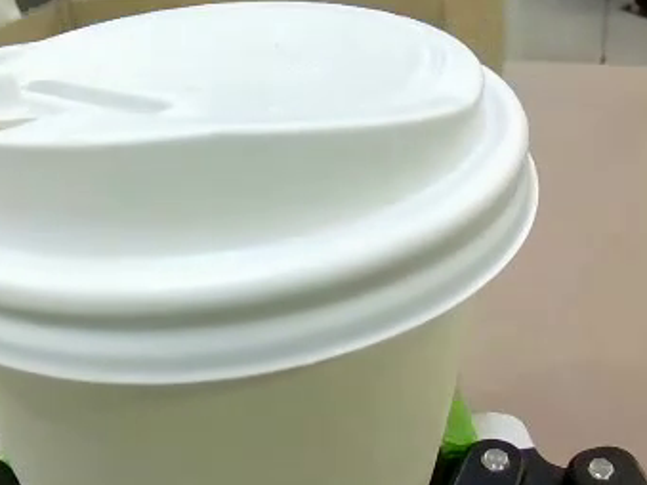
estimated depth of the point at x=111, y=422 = 2.8 in
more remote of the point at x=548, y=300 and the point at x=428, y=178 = the point at x=548, y=300
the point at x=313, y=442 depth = 3.0 in
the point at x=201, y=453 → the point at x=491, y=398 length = 11.1 in
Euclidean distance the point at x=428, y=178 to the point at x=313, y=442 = 1.3 in
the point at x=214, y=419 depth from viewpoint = 2.8 in
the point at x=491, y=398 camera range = 13.1 in
